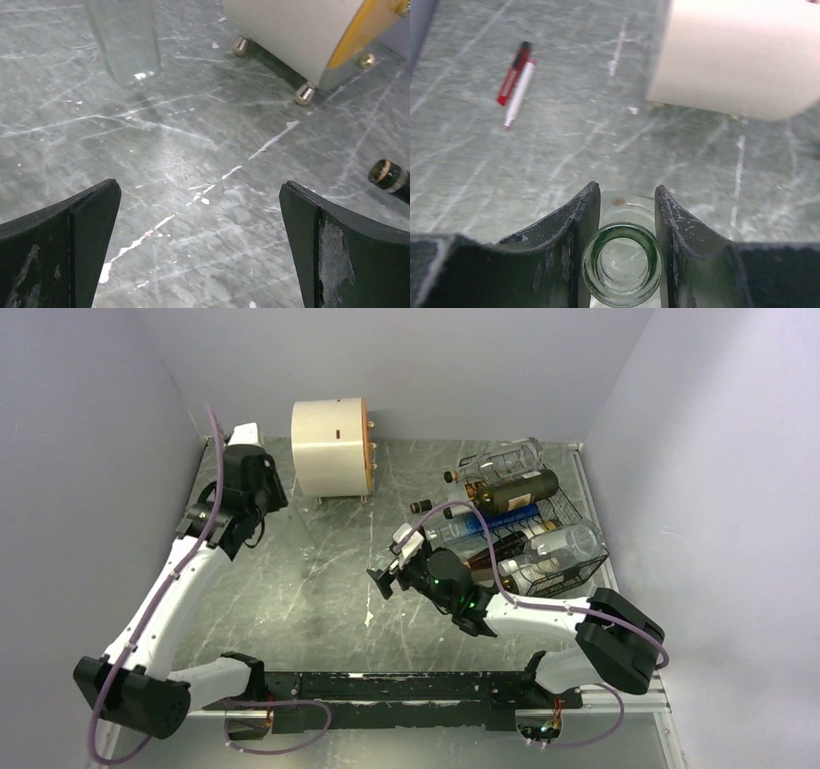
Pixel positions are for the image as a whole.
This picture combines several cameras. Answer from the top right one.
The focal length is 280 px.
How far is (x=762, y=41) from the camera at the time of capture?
21.9 centimetres

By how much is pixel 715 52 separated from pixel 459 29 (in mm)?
395

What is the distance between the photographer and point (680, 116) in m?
0.427

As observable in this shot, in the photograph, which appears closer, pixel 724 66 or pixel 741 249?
pixel 741 249

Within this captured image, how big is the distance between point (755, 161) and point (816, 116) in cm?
14.3

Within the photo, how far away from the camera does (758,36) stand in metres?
0.217

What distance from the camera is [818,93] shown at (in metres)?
0.248

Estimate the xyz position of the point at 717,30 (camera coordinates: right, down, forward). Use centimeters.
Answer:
(8.3, -10.0, 21.8)

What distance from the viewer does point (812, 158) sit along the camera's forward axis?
16.66 inches

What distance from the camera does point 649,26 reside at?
45.1cm

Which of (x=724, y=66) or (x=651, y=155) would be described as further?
(x=651, y=155)

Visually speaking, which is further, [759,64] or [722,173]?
[722,173]

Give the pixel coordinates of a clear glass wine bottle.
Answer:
[621,263]

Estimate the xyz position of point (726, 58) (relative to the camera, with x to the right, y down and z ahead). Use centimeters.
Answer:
(9.8, -8.4, 23.4)

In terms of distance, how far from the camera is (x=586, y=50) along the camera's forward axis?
17.33 inches

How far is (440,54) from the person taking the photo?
430mm

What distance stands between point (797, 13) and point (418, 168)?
474 millimetres

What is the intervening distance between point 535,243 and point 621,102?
37.0 cm
